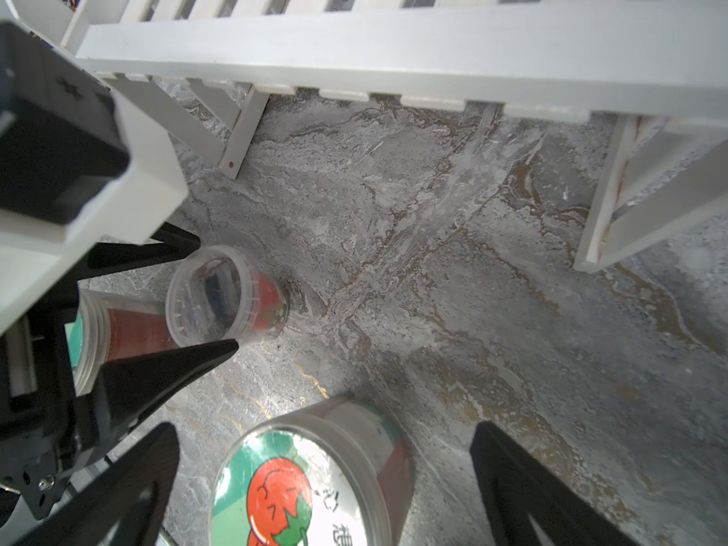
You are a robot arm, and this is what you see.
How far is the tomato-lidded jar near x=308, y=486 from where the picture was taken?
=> ~5.1 inches.
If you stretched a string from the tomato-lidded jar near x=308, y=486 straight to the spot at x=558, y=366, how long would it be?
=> ~6.0 inches.
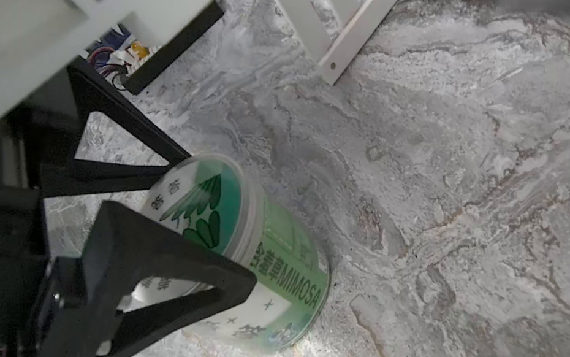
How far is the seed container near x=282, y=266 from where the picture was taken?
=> ~8.7 inches.
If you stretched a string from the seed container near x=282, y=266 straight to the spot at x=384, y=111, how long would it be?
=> ~5.6 inches.
